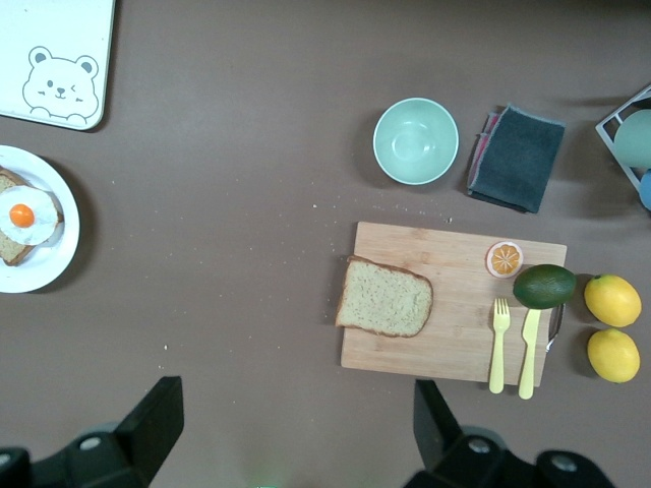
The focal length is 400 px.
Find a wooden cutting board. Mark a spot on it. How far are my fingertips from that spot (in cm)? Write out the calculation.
Where the fingertips would meet: at (302, 388), depth: about 16.4 cm
Wooden cutting board: at (453, 348), depth: about 63.1 cm
Ahead = object depth - fingertip depth = 63.1 - 16.4 = 46.7 cm
Right of the fingertips: about 21.2 cm
Down from the fingertips: about 10.5 cm
Straight-line distance = sqrt(ahead^2 + right^2 + down^2) = sqrt(46.7^2 + 21.2^2 + 10.5^2) = 52.4 cm
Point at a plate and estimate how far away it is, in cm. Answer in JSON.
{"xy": [51, 258], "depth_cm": 61.2}
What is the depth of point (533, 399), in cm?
65.3
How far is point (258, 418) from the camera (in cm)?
66.6
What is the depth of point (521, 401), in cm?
65.3
